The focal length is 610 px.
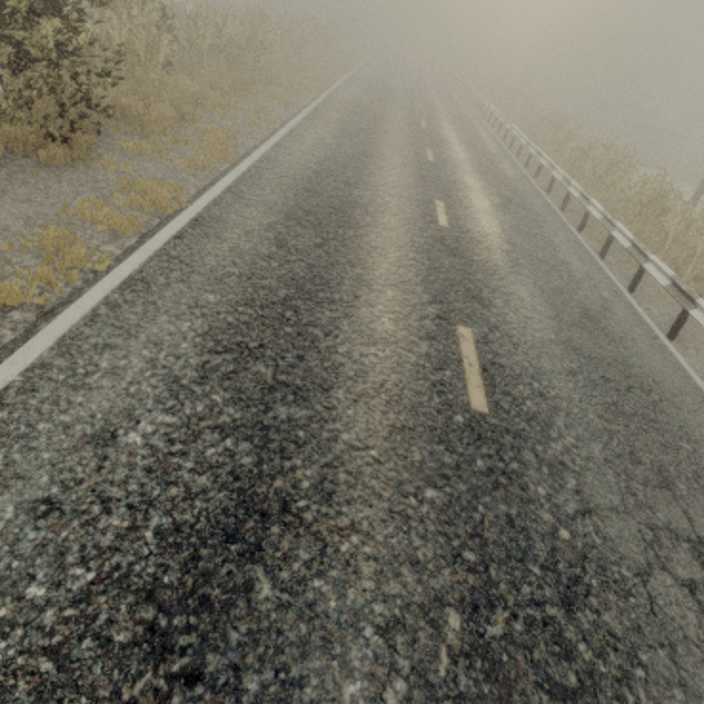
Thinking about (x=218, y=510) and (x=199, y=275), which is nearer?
(x=218, y=510)

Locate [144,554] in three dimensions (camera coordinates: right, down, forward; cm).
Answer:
(-111, 108, 337)

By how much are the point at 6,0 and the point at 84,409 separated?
675cm

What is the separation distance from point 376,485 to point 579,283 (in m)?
7.45

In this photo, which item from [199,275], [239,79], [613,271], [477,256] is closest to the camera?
[199,275]

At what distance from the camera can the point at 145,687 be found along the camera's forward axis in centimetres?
277

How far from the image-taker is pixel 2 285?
5299 mm

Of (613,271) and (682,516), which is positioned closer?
(682,516)

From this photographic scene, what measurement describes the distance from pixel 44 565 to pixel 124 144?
27.1ft

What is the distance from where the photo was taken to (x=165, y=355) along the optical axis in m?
5.03

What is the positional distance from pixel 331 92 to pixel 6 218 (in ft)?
58.2

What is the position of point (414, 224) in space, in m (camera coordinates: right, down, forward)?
(1.09, -2.18, 10.24)

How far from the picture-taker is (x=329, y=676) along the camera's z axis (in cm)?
301

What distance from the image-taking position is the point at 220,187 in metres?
9.24

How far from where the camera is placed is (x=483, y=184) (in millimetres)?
15345

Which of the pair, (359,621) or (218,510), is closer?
(359,621)

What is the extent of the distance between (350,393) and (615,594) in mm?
2483

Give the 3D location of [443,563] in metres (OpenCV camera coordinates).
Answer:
(0.59, 1.32, 3.83)

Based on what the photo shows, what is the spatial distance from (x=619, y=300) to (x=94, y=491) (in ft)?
30.3

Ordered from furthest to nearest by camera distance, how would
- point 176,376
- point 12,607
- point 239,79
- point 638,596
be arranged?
point 239,79
point 176,376
point 638,596
point 12,607

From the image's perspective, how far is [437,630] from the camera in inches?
134

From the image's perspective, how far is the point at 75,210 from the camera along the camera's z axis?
7.36 m
